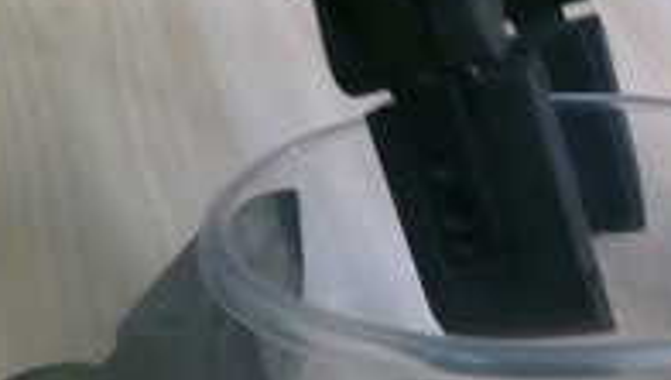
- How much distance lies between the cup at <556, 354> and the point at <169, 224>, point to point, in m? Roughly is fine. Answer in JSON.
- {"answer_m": 0.16}
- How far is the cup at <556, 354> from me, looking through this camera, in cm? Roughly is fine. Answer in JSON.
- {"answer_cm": 6}
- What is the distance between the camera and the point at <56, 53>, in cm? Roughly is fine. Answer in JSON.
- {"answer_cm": 24}
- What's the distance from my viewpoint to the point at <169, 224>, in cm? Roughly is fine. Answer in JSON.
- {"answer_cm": 20}
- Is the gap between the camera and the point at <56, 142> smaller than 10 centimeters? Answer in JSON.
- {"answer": false}
